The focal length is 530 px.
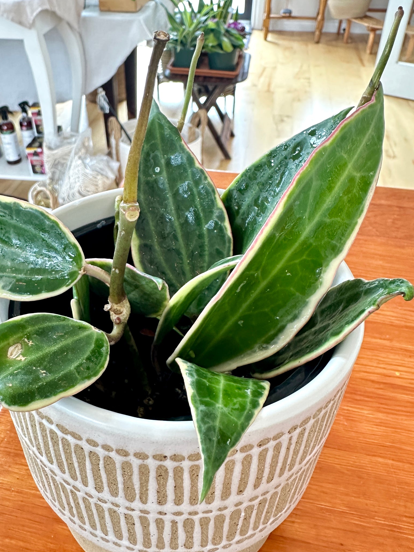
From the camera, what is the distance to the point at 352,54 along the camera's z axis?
3.39 metres

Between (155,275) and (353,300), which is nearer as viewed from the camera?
(353,300)

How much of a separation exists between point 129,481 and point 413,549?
0.72ft

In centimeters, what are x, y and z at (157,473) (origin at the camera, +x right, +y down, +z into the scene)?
(-2, 8, 22)

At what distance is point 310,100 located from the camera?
272 centimetres

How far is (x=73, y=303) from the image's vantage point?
24 centimetres

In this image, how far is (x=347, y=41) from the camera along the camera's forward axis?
362 cm

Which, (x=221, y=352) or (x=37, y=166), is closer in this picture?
(x=221, y=352)

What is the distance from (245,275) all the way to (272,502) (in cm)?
13

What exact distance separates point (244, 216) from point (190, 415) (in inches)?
4.1

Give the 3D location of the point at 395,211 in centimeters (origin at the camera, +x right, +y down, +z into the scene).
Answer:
(22, -7, 62)

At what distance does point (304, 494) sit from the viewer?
378mm

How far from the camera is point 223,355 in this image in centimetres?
23

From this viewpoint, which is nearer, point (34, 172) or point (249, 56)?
point (34, 172)

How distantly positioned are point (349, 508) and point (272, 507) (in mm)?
125

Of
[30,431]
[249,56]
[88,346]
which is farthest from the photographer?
[249,56]

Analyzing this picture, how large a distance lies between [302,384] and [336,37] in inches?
157

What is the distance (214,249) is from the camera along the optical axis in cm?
27

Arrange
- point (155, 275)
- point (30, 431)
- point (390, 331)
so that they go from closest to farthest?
point (30, 431), point (155, 275), point (390, 331)

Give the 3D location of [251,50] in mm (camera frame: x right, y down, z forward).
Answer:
(293, -1486, 3440)

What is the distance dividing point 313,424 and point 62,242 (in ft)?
0.44

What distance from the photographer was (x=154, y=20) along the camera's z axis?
5.83 ft

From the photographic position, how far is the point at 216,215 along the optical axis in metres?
0.27
